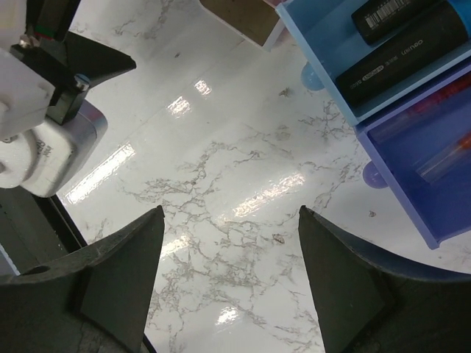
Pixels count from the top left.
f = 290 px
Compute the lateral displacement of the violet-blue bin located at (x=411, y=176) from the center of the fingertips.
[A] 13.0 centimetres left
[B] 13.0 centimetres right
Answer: B
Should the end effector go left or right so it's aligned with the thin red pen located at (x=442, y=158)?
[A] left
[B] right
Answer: B
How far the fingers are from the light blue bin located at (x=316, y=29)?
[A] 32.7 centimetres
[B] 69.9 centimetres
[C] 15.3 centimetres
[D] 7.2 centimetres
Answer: C
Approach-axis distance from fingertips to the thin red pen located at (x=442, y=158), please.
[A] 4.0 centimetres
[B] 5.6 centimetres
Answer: B
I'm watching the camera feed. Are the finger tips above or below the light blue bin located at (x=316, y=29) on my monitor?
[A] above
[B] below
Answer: B
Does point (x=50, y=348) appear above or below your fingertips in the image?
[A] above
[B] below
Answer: B
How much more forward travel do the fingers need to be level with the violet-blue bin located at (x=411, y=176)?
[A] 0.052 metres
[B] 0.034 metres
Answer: A
